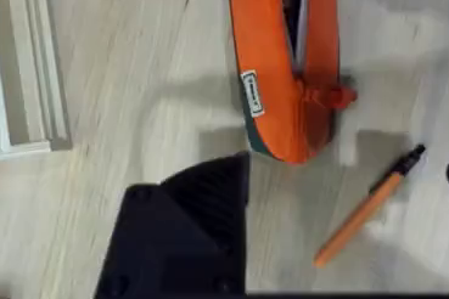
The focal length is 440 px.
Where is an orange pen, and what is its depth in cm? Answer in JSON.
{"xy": [381, 191], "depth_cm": 40.3}
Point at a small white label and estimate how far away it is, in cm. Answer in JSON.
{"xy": [248, 77], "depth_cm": 36.3}
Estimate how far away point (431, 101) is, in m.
0.409
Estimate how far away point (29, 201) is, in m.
0.423
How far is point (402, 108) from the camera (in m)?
0.410
